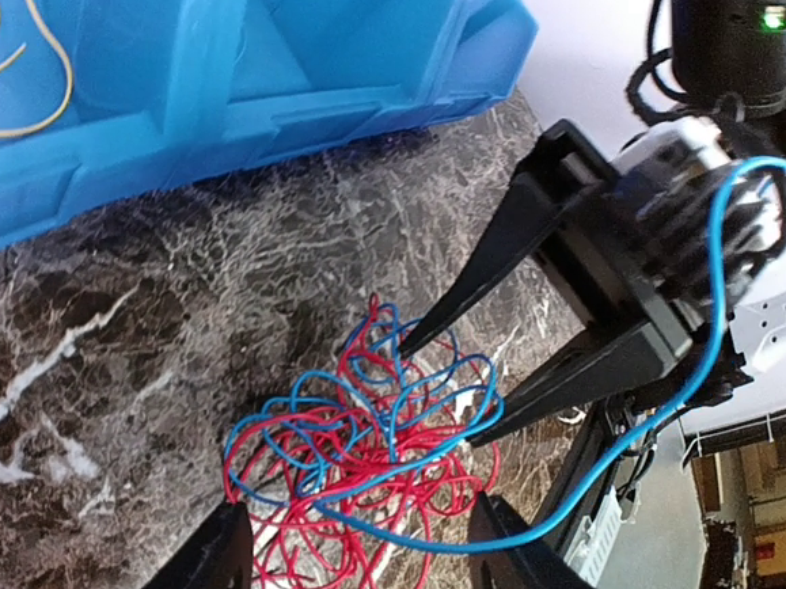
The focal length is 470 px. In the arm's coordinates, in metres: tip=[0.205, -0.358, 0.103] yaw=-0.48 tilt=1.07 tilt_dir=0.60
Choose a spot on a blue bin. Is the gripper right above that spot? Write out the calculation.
Blue bin: pixel (224, 60)
Going straight down, the gripper lands at: (202, 504)
Error right in the image ≈ -0.044 m, after correcting for the viewing angle (in raw pixels, the point is right of the landing spot)
Error up in the image ≈ 0.124 m
Image right, in the arm's axes = (cos(yaw), sin(yaw)) = (cos(-0.48), sin(-0.48)) = (0.887, -0.462)
Image up, in the arm's axes = (-sin(yaw), cos(yaw)) = (0.462, 0.887)
Move = error right × image right + error up × image up = -0.044 × (0.887, -0.462) + 0.124 × (0.462, 0.887) = (0.018, 0.130) m
Target = tip + move = (0.205, -0.358) + (0.018, 0.130) = (0.223, -0.228) m
Distance to move = √(0.018² + 0.130²) = 0.131 m
Lined up (within 0.02 m)? 0.131 ≥ 0.02, so no
